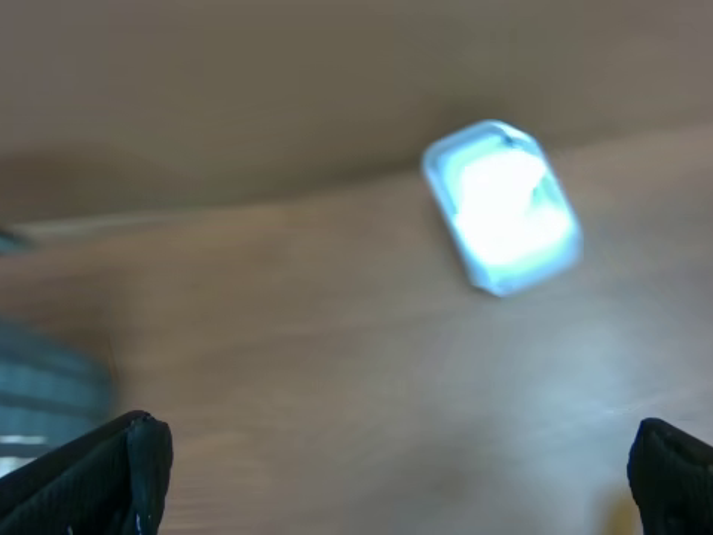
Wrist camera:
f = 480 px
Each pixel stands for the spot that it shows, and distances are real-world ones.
**How far from pixel (x=205, y=54) is pixel (x=137, y=422)?**
about 14.8 in

**Camera-to-pixel (x=529, y=333) range?**
about 16.9 in

**Which is the closer of the two, pixel (x=202, y=235) or pixel (x=205, y=54)?**
pixel (x=205, y=54)

**How far off is pixel (x=370, y=58) from whoever took this picture?**
about 15.8 in

